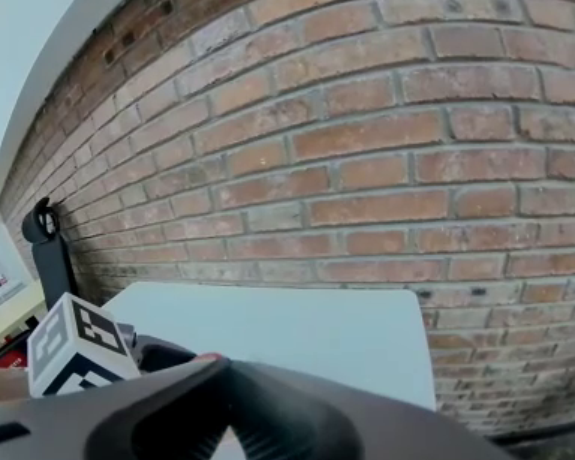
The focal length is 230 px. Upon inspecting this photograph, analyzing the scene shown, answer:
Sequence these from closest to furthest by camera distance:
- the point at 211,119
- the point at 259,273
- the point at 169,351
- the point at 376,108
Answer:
1. the point at 169,351
2. the point at 376,108
3. the point at 211,119
4. the point at 259,273

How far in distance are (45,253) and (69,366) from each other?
92.8 cm

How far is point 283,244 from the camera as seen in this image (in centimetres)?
43.9

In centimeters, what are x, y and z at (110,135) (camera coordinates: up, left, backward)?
(25.0, 42.6, -43.9)

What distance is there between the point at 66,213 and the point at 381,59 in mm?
1044

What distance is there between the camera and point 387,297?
392 millimetres

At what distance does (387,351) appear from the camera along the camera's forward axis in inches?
11.38

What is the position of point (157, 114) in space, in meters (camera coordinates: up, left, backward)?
(0.245, 0.254, -0.393)

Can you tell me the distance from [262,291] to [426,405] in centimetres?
35.9

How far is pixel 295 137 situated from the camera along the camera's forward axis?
35.8cm

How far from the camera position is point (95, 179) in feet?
1.671

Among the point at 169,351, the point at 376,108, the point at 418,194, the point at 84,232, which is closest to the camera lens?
the point at 169,351

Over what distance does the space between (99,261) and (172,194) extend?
530 millimetres

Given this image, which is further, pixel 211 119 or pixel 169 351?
pixel 211 119

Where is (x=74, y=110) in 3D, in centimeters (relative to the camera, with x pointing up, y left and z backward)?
(36.3, 57.4, -42.9)

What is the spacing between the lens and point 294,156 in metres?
0.370

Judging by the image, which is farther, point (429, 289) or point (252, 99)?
point (429, 289)

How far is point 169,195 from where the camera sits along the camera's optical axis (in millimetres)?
468

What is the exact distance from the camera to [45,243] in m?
0.560

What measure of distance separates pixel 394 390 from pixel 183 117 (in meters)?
0.549

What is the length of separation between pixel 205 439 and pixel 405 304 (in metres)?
0.377

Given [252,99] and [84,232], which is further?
[84,232]

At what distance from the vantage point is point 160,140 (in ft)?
1.360
